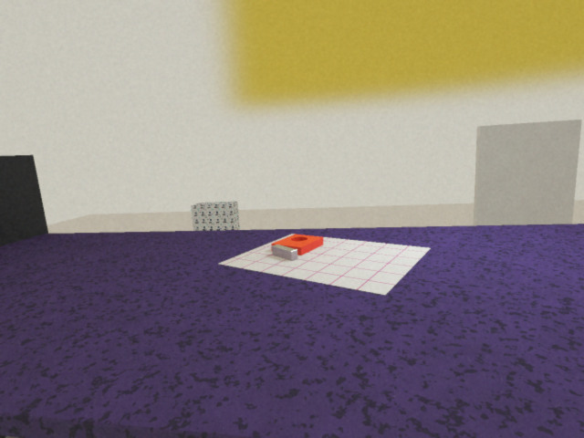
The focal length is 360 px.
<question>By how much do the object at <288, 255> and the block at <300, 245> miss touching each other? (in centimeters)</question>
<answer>0.8</answer>
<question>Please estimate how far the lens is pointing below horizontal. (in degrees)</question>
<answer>11</answer>
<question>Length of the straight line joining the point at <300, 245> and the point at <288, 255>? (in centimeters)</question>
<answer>6.7</answer>
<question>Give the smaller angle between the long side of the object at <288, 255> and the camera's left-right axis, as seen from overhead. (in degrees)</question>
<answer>51</answer>
